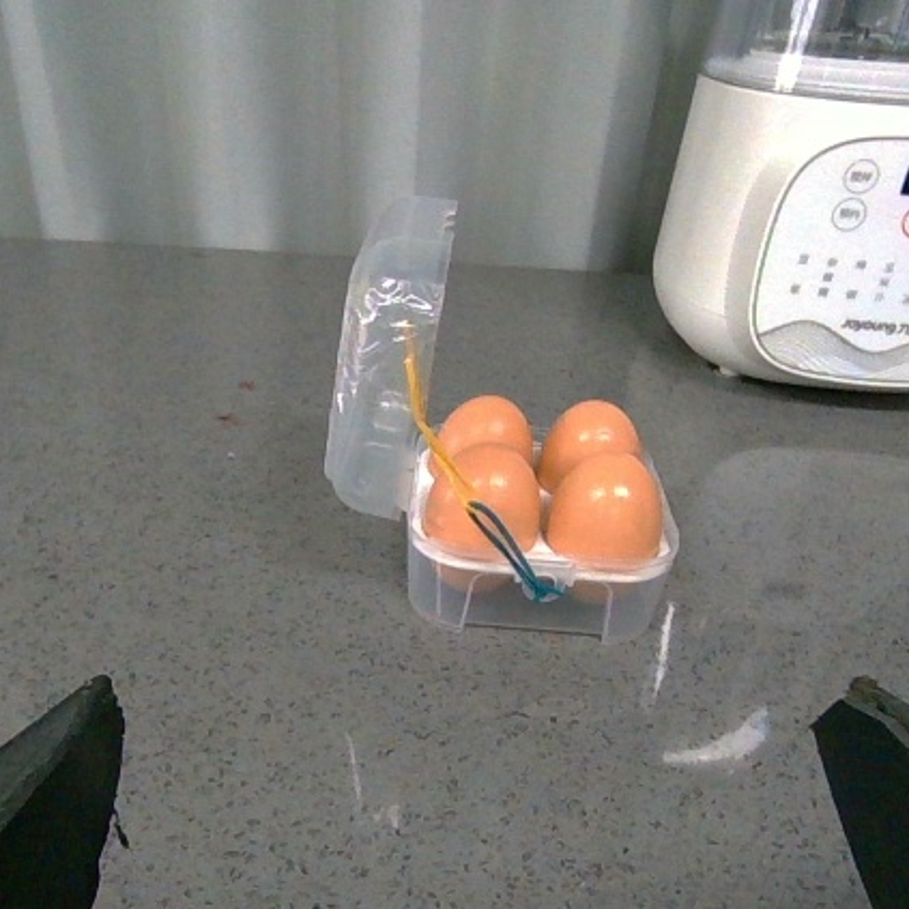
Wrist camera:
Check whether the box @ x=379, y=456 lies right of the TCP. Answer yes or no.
No
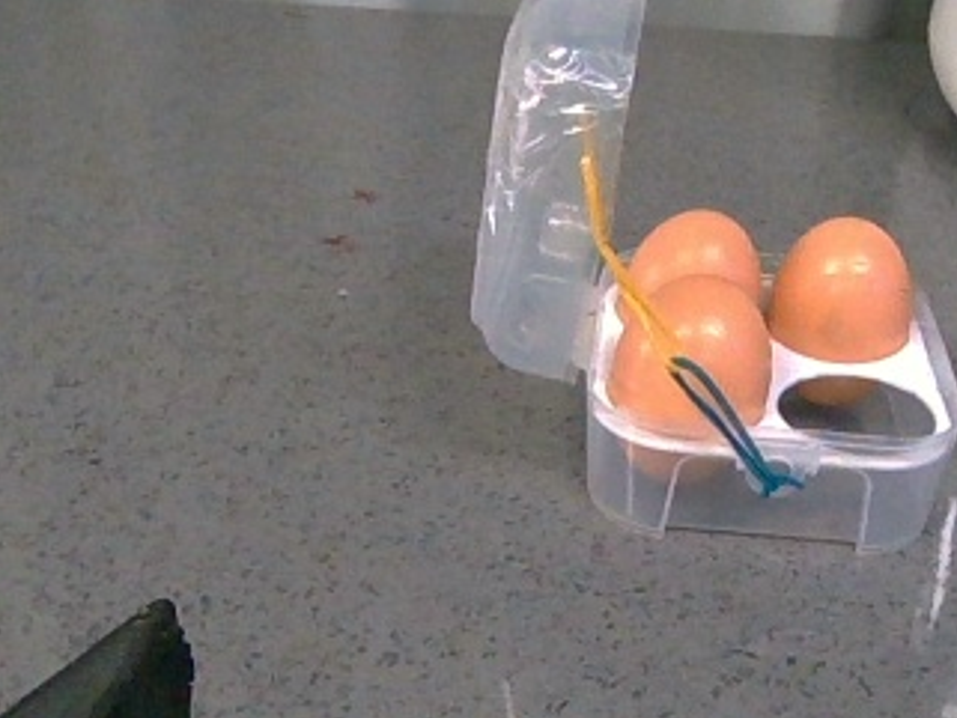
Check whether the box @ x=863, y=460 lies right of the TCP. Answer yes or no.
Yes
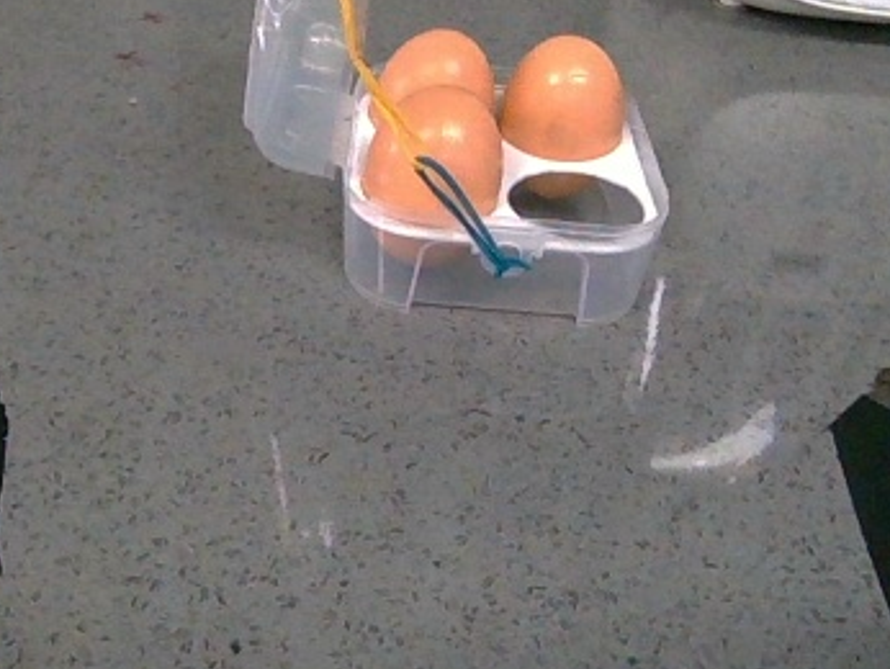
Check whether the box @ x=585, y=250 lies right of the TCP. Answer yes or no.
Yes
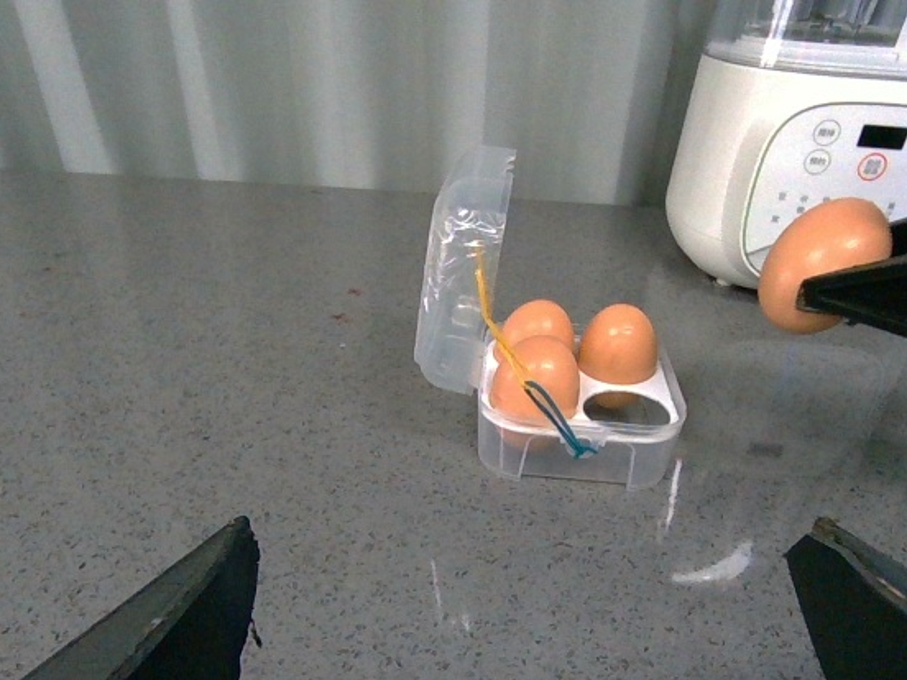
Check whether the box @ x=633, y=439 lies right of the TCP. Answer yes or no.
Yes
